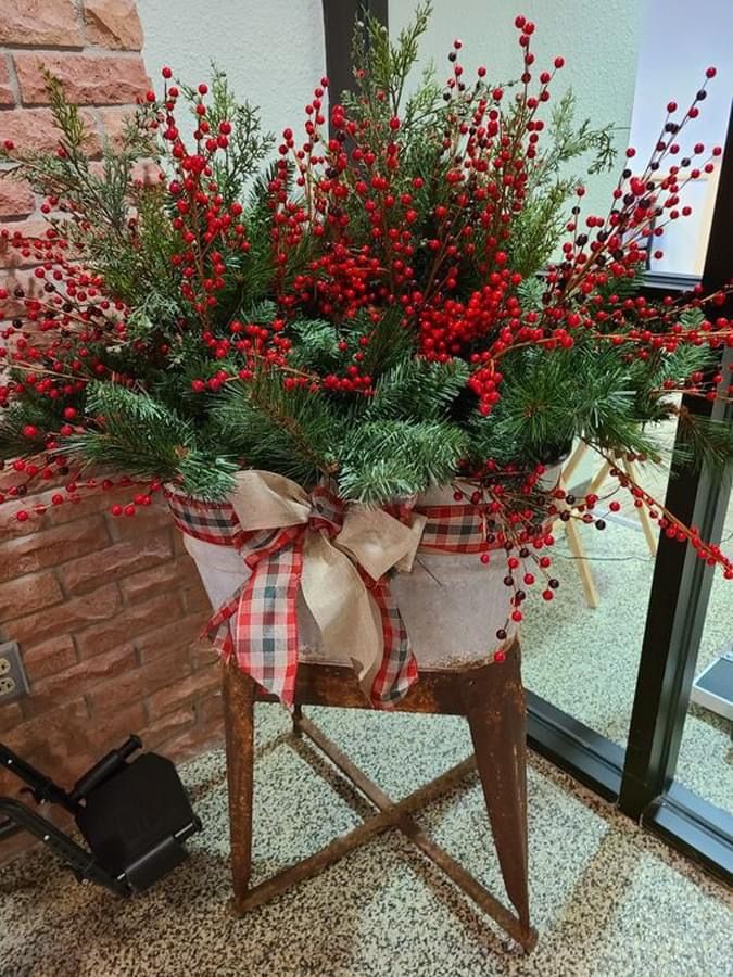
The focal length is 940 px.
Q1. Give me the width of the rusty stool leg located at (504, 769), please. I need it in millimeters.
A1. ~72 mm

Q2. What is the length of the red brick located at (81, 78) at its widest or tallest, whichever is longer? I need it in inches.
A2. ~8.0 in

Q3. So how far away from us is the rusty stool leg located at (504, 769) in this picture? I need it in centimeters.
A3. ~141.9 cm

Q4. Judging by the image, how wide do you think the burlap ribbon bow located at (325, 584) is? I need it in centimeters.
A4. ~29.7 cm

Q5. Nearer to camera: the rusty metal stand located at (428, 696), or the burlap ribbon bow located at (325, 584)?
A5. The burlap ribbon bow

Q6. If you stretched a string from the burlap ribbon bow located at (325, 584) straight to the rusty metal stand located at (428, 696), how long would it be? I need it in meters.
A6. ~0.307 m

